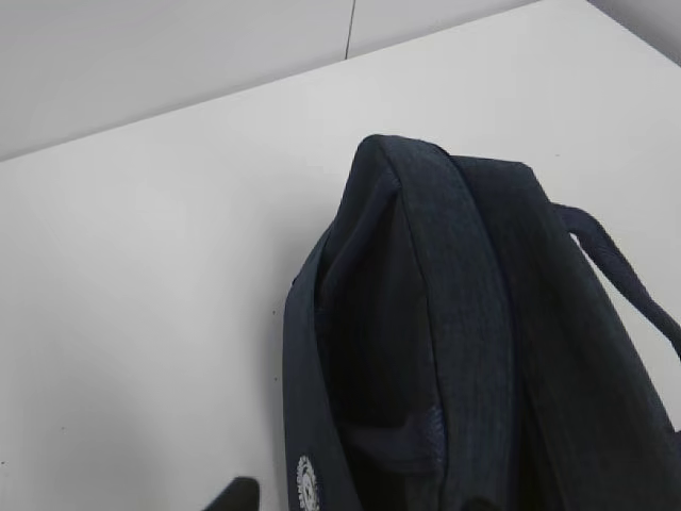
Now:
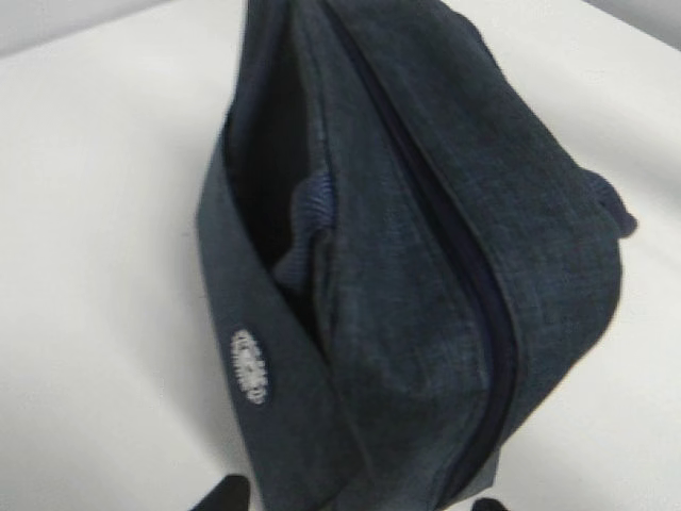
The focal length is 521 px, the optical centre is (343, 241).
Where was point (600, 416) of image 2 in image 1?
out of view
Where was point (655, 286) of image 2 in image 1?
out of view
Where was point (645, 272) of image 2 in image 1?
out of view
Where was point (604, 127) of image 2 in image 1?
out of view
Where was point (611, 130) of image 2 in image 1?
out of view
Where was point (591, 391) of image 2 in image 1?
out of view
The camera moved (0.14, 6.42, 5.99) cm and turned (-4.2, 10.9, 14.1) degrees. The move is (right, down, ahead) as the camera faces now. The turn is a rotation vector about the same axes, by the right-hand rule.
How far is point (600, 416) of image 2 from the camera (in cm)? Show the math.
Match in image 1: out of view, so can't triangulate
Estimated depth ≈ 27.9 cm
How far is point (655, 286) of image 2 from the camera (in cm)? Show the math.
Match in image 1: out of view, so can't triangulate
Estimated depth ≈ 32.4 cm
